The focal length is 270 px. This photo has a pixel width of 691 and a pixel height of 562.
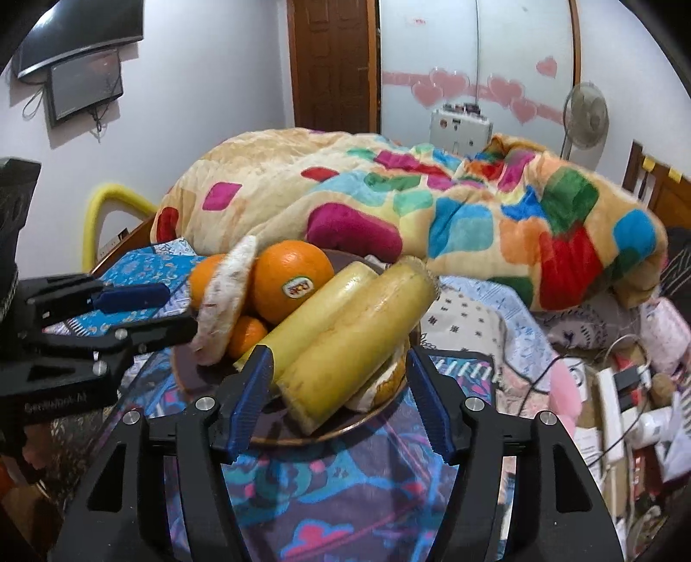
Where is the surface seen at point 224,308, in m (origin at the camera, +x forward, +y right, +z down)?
(0.151, -0.068, 0.013)

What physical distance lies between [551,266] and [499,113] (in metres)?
1.68

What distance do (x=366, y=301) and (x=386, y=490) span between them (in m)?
0.11

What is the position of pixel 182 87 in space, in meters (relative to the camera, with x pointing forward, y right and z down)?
(1.077, -0.941, -1.216)

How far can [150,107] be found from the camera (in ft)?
3.06

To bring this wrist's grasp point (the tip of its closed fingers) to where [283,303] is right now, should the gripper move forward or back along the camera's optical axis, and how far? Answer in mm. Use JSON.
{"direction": "forward", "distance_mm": 47}

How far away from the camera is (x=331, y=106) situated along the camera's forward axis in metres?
2.18

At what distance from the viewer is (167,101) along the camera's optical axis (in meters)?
1.02

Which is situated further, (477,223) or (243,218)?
(243,218)

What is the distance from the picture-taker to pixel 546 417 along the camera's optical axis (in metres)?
0.06

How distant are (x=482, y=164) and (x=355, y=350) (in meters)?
0.95

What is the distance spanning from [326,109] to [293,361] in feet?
8.94

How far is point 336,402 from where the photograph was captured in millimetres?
124

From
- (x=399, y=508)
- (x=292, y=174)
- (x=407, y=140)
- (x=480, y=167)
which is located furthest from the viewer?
(x=407, y=140)

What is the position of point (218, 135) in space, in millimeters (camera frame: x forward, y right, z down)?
(1556, -852, -1078)

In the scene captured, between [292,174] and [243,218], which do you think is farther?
[292,174]

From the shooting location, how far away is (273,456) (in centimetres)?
13.8

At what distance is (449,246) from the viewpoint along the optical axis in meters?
0.42

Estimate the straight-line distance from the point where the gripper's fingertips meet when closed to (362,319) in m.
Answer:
0.03

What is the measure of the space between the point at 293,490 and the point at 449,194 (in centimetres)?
52.1

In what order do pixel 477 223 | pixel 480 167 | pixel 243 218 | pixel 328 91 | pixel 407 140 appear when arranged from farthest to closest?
pixel 328 91
pixel 407 140
pixel 480 167
pixel 243 218
pixel 477 223

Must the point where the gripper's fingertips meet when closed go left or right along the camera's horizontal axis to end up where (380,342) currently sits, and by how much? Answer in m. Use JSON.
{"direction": "right", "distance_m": 0.021}

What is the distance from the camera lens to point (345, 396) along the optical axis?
127 mm

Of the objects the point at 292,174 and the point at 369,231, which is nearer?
the point at 369,231

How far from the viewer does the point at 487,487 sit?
0.04 metres

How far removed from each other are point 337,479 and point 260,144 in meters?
0.80

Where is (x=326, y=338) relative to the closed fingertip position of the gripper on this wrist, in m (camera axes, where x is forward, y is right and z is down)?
(0.007, -0.007, -0.010)
